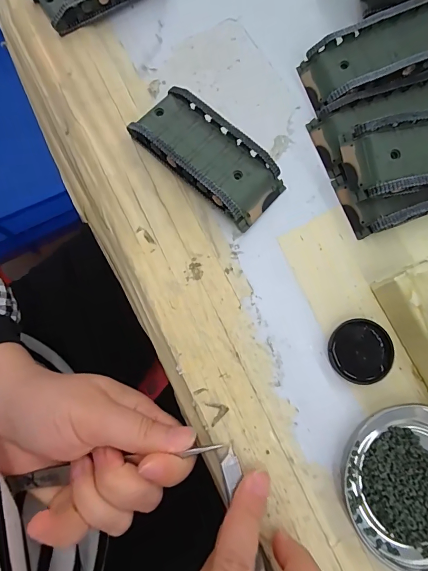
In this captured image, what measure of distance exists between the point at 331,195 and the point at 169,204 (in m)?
0.10

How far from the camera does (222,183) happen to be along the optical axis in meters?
0.22

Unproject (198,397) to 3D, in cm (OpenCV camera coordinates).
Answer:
(-0.9, 6.3, 21.3)

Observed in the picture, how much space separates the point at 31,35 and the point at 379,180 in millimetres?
263

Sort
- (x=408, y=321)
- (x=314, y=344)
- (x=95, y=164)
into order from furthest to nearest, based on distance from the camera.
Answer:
(x=95, y=164) → (x=314, y=344) → (x=408, y=321)

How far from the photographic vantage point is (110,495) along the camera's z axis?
7.77 inches

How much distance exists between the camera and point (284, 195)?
233 mm

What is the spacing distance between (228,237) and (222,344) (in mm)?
66

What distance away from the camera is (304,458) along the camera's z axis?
0.20m

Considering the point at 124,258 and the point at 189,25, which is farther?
the point at 189,25

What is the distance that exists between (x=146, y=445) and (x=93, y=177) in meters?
0.17

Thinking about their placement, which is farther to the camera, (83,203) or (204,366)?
(83,203)

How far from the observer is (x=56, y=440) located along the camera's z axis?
19.6cm

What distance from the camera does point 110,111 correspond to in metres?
0.24

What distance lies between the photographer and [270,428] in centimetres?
20.9

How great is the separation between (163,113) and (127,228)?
0.08 metres

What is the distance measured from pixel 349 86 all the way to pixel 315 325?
0.499ft

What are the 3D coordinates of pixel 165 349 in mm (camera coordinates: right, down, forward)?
(-28, 38, 221)

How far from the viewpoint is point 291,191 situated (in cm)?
23.4

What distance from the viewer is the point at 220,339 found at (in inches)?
8.61

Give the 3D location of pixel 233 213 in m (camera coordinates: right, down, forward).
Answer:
(0.012, -0.043, 0.217)

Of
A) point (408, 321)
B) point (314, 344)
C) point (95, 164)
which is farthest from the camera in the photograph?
point (95, 164)

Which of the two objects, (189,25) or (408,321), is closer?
(408,321)
